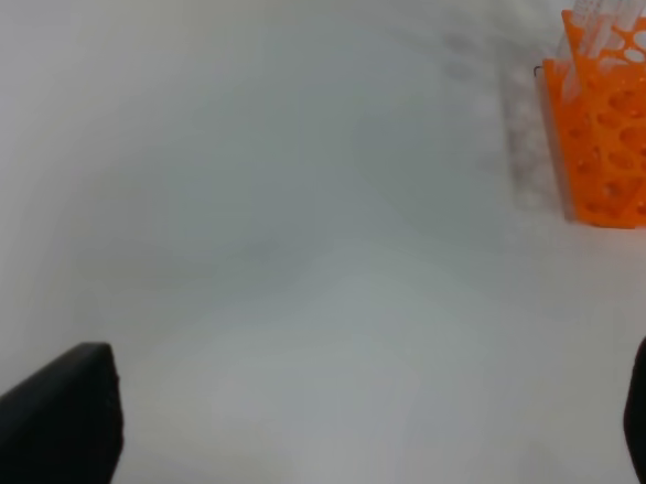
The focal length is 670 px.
[INFO] required lateral move for the rack near <634, 142>: right
[INFO] the rack near <634, 142> depth from viewpoint (mm): 459
